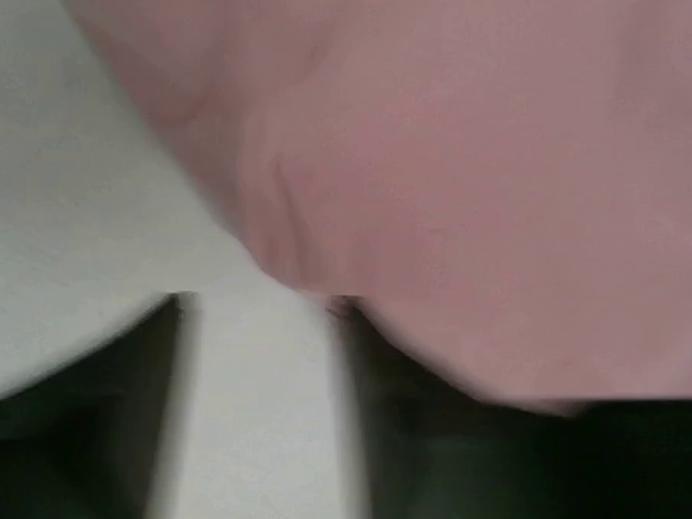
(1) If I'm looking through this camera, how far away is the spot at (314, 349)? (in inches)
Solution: 11.4 in
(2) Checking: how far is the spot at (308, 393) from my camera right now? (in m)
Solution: 0.305 m
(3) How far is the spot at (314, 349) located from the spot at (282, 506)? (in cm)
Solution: 12.5 cm
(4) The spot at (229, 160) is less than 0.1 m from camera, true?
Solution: no
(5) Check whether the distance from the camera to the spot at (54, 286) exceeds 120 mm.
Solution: yes
